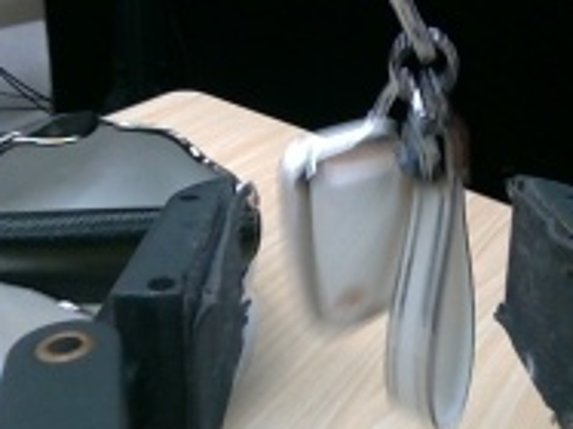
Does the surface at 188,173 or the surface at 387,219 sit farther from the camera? The surface at 188,173.
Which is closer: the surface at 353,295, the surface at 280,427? The surface at 353,295.
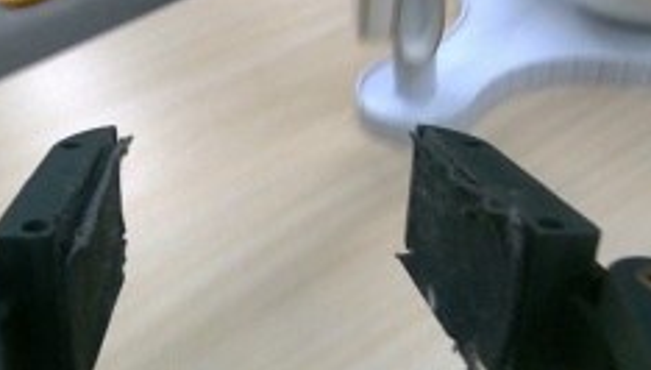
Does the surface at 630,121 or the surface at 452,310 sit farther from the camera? The surface at 630,121.
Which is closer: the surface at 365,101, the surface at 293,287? The surface at 293,287.
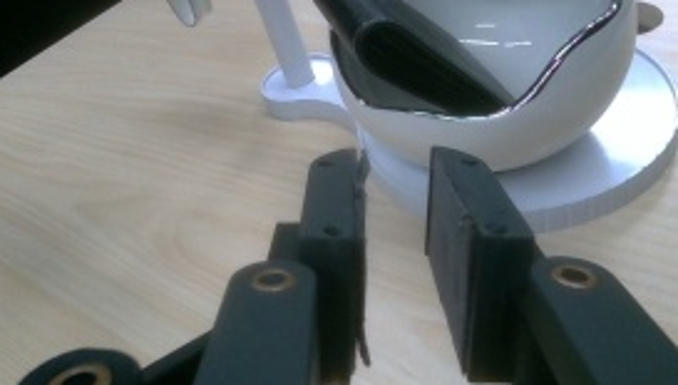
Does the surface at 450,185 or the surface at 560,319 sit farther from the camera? The surface at 450,185.
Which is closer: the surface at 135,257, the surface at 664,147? The surface at 664,147.
